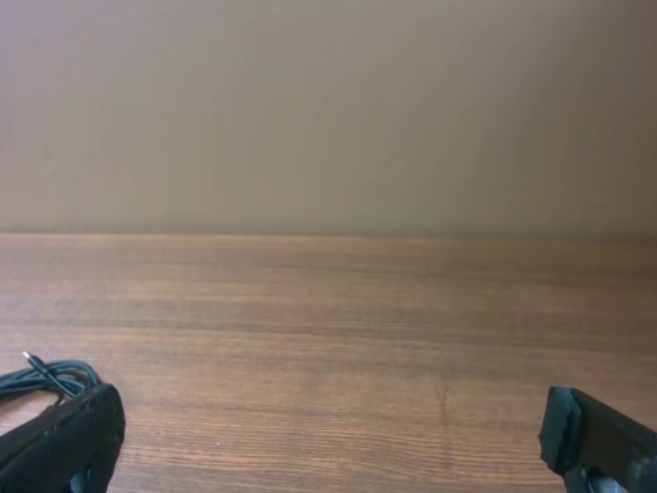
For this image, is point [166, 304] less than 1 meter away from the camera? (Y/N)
Y.
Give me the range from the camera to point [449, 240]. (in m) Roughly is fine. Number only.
0.61
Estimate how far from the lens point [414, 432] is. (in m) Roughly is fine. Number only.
0.32
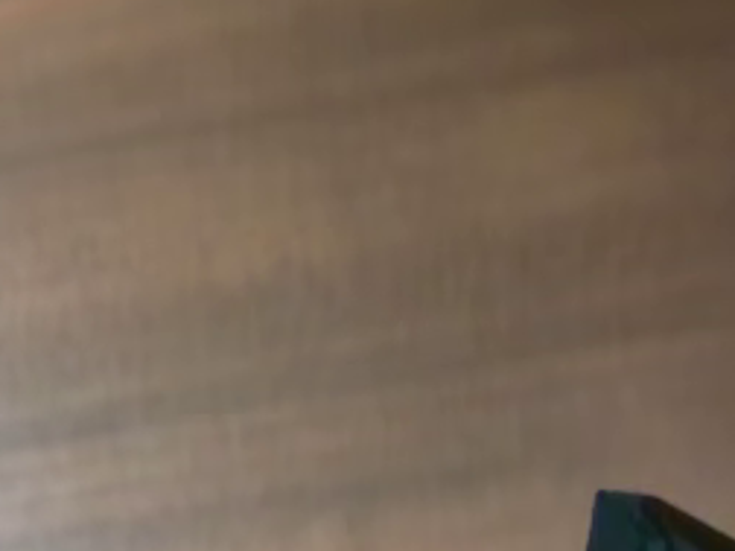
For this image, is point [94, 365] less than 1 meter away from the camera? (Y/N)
Y.
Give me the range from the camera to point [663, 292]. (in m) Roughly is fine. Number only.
0.41
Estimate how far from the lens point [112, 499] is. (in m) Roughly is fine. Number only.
0.38
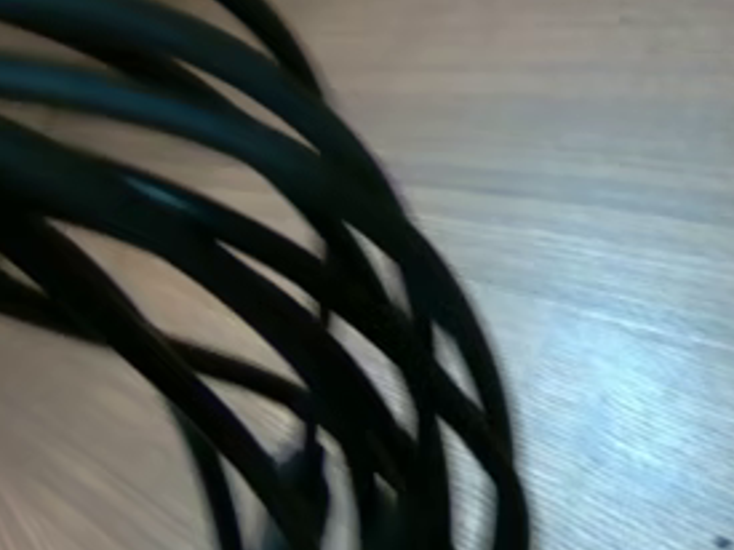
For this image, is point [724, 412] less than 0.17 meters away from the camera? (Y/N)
N.
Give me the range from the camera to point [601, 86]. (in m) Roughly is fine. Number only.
0.38
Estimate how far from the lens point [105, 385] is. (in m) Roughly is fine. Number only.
0.56
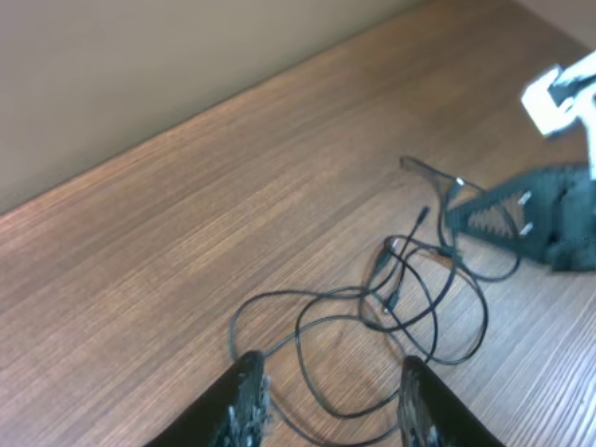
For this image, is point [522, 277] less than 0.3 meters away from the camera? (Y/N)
N.
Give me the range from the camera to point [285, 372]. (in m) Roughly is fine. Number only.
0.42
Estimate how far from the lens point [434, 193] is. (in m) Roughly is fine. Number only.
0.55
